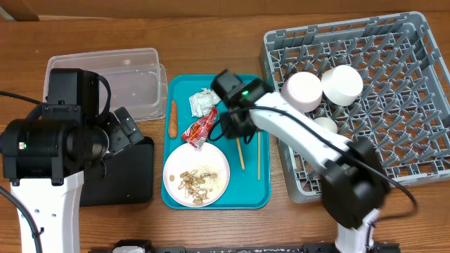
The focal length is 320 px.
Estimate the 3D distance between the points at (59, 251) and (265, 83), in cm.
41.8
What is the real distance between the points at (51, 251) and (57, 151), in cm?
11.1
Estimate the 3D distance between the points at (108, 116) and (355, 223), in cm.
42.5
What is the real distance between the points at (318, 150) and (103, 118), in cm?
35.0
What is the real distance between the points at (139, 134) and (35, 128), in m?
0.214
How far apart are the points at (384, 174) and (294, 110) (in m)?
0.170
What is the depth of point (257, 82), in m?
0.608
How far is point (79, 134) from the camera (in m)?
0.370
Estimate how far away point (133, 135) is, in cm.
55.5
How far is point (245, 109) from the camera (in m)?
0.602
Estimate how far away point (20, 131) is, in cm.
34.9
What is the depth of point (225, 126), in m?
0.767
